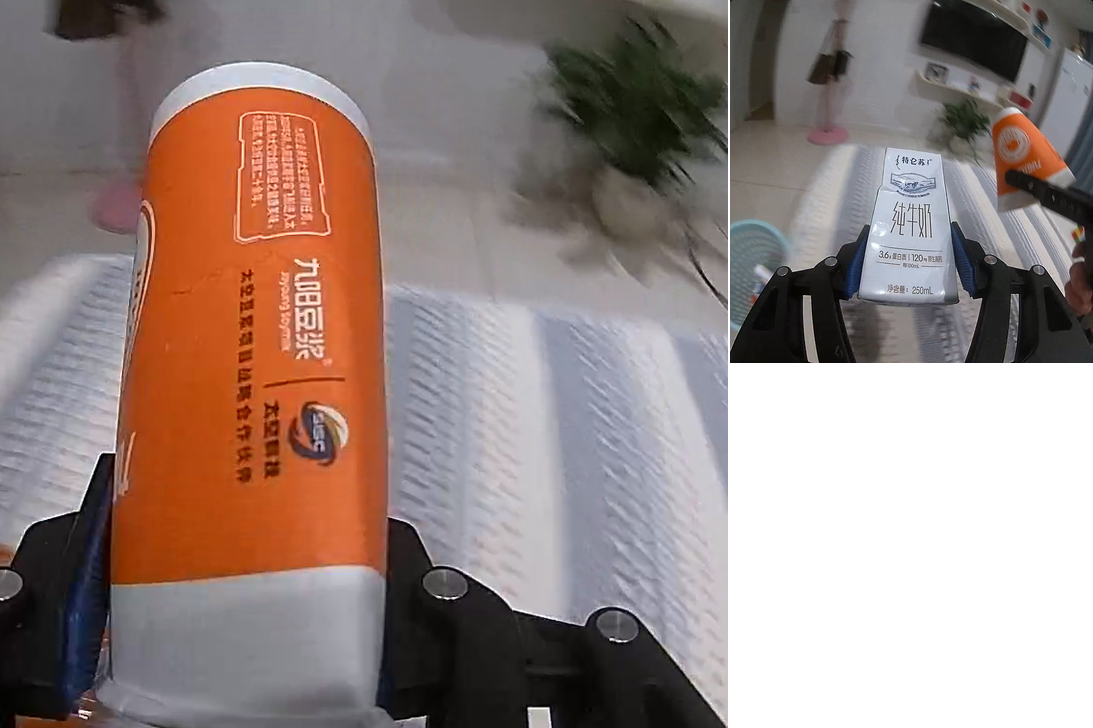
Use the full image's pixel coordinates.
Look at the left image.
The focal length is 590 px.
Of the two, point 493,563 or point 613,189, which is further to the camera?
point 613,189

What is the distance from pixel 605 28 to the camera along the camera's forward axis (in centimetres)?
128.2

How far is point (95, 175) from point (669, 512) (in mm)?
1774

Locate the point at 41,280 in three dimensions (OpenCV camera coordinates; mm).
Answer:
(-289, -76, 475)

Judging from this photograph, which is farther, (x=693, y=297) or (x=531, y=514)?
(x=693, y=297)

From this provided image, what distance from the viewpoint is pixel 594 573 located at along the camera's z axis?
0.987ft

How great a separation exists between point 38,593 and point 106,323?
0.390 meters

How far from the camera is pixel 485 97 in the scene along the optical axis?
1451mm

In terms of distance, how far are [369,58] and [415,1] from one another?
20.1cm

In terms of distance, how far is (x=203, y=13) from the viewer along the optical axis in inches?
52.74

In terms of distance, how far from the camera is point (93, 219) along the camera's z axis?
1.398 meters

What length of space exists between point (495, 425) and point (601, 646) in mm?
313

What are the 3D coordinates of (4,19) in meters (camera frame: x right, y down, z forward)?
(-1.024, -1.049, 1.315)

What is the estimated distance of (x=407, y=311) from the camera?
0.460 metres

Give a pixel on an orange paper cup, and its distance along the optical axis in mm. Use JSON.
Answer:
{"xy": [253, 399], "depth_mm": 78}

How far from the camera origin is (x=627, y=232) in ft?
4.523

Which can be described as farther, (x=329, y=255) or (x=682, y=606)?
(x=682, y=606)

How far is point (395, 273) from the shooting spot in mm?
1260

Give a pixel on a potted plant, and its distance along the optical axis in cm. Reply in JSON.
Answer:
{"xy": [639, 118], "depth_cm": 116.2}
